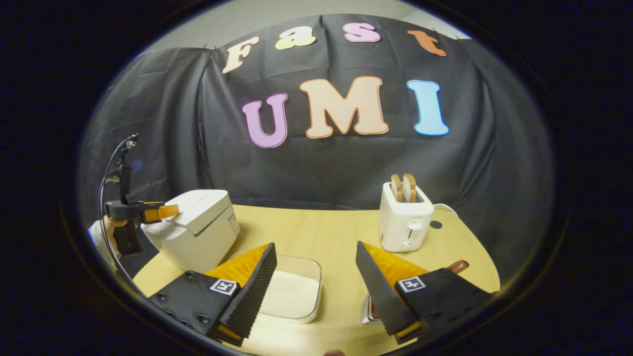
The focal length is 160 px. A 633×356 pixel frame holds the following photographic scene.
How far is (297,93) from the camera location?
645 mm

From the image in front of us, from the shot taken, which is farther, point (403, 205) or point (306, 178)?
point (306, 178)

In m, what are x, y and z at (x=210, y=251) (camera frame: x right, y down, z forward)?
(-0.281, 0.212, 0.317)

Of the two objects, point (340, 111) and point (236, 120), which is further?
point (236, 120)

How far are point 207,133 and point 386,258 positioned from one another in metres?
1.03

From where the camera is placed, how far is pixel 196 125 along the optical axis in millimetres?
749

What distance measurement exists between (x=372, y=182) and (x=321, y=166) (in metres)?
0.26

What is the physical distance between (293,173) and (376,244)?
54.6 centimetres

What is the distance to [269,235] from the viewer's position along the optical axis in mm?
537

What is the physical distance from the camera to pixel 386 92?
55.7cm

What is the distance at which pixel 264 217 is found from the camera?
0.66 m

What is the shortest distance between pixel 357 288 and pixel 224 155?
928 millimetres

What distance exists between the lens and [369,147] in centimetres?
67.0

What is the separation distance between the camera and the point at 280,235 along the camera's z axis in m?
0.53

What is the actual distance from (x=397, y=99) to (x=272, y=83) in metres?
0.60

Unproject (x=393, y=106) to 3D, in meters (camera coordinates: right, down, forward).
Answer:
(0.344, -0.379, 0.572)

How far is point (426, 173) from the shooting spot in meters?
0.60

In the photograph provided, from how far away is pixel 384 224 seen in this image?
0.44 meters

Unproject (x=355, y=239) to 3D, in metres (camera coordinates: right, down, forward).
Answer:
(0.130, 0.216, 0.488)

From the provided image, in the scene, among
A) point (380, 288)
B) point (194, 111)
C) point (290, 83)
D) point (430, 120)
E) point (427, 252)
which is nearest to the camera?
point (380, 288)

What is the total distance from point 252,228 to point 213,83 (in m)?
1.00

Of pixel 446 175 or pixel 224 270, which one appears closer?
pixel 224 270

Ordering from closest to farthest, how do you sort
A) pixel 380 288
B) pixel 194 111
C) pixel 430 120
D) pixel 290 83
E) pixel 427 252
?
1. pixel 380 288
2. pixel 427 252
3. pixel 430 120
4. pixel 290 83
5. pixel 194 111
